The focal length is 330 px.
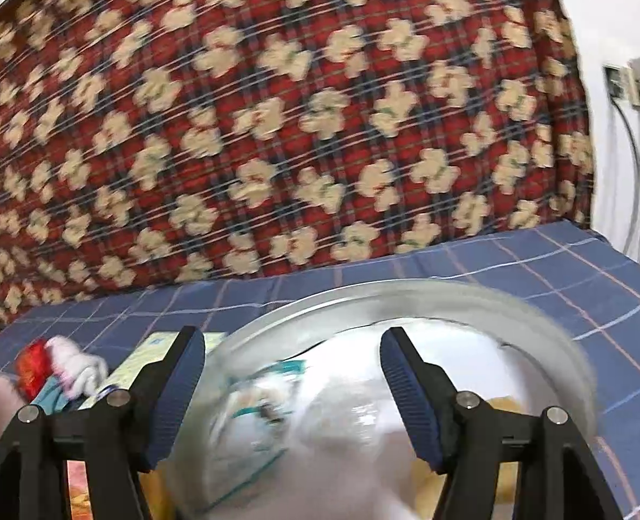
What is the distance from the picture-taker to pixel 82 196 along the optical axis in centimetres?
46.0

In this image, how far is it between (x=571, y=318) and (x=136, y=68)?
0.67 m

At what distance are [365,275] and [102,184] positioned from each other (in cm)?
45.1

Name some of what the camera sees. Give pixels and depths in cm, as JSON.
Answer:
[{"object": "metal bowl", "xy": [395, 295], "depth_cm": 30.9}, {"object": "white crinkly pack", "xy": [277, 425], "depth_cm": 19.6}]

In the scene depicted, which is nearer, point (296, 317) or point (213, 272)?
point (296, 317)

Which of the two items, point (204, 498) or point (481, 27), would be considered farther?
point (481, 27)

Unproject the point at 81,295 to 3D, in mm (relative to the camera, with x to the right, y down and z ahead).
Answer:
(-498, 82, 565)

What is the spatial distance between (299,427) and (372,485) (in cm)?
7.6

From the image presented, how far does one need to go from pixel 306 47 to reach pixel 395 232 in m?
0.32

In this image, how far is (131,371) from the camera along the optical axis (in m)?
0.24

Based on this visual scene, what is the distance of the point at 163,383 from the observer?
0.250ft

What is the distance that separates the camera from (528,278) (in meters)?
0.37

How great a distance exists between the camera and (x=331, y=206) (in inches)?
20.11

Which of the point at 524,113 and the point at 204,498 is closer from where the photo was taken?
the point at 204,498

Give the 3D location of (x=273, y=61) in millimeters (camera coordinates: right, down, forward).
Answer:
(-61, -284, 412)

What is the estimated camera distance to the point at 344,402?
24.8 cm

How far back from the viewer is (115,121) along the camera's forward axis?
1.370 feet

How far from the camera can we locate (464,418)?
72 mm
